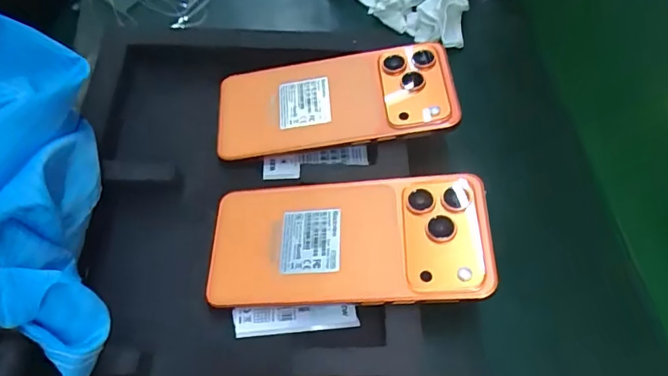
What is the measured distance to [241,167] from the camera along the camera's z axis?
1.090 ft

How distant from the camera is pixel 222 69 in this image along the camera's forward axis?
0.359m

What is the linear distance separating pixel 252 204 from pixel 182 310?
75 mm

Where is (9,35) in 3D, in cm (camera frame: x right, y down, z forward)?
(-16.8, -7.9, 25.4)

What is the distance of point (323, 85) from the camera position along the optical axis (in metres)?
0.343

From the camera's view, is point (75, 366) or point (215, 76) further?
point (215, 76)

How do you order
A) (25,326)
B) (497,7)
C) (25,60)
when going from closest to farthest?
(25,326) < (25,60) < (497,7)

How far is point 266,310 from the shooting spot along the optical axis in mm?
286

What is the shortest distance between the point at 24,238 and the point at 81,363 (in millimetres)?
64

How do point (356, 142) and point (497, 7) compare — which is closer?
point (356, 142)

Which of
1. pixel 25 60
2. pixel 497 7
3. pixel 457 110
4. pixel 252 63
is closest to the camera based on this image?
pixel 25 60

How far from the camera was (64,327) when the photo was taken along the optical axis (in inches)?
8.94

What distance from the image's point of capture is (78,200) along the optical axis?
0.261 m

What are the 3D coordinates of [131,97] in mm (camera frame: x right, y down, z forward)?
(-149, -67, 360)

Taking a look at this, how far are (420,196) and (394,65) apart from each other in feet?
0.346

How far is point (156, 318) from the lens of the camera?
28.0cm

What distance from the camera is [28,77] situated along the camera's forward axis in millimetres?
257

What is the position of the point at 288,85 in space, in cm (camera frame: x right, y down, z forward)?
(-3.2, -7.3, 34.6)

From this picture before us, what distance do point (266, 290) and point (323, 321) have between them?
0.039m

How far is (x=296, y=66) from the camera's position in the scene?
0.352 meters

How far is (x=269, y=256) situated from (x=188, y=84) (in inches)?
6.02

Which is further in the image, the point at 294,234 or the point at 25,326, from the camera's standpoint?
the point at 294,234

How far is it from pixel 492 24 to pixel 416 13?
78mm
